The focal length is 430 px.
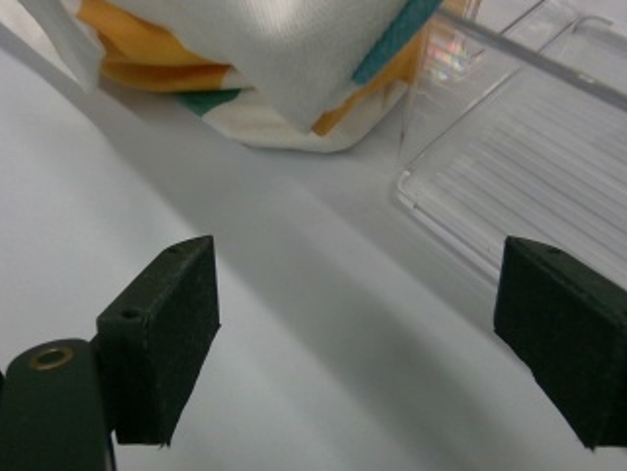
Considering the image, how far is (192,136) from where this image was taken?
0.623ft

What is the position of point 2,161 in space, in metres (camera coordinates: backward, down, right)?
(-0.187, -0.032, -0.136)

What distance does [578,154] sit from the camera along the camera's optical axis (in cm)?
16.9

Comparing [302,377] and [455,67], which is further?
[455,67]

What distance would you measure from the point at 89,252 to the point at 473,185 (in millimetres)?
150

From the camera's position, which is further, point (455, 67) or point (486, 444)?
point (455, 67)

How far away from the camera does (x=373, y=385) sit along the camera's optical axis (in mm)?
133

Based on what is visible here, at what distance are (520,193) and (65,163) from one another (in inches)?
7.41

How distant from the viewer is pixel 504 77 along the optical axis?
0.19 m

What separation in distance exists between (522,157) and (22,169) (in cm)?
21.0

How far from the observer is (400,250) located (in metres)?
0.15

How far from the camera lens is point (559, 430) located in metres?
0.12

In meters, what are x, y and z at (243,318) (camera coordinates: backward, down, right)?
(-0.147, 0.029, -0.024)

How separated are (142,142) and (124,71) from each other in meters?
0.03

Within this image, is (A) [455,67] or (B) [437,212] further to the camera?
(A) [455,67]

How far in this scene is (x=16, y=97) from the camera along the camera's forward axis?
20.8 centimetres

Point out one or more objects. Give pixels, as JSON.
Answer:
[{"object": "bag", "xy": [298, 50]}]

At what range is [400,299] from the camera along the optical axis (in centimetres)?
14.7
